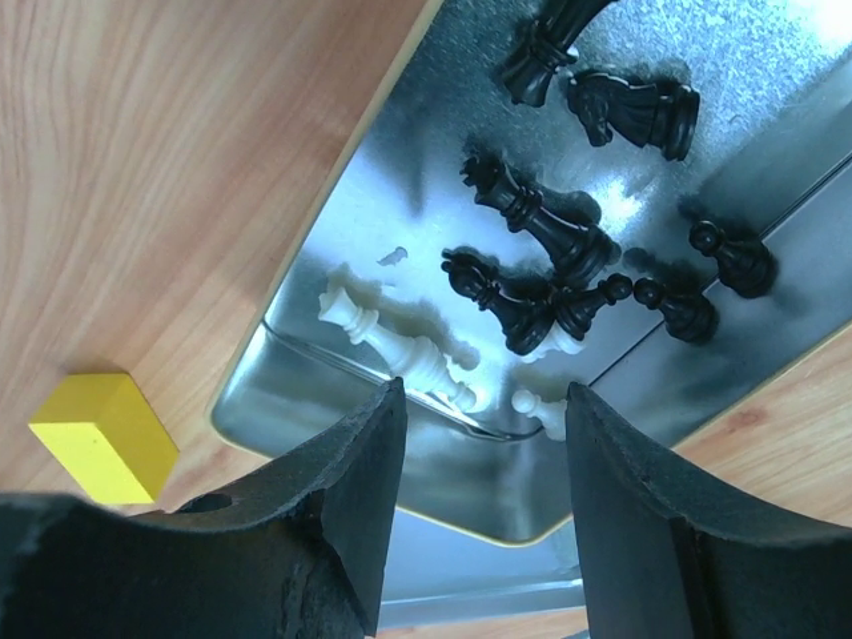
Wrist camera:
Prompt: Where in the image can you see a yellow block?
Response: <103, 433>

